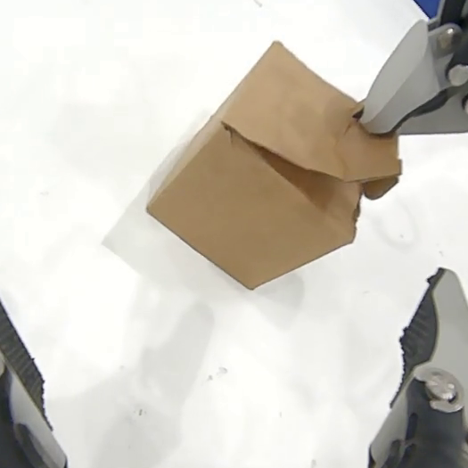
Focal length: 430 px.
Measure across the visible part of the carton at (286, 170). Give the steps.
Physical size ≈ 11.2 cm
Endpoints: (209, 260), (350, 98)
Size in the image = sqrt((350 - 209)^2 + (260 - 98)^2) = 215 px
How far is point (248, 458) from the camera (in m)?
0.220
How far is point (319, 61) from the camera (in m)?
0.390
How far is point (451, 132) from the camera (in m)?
0.188
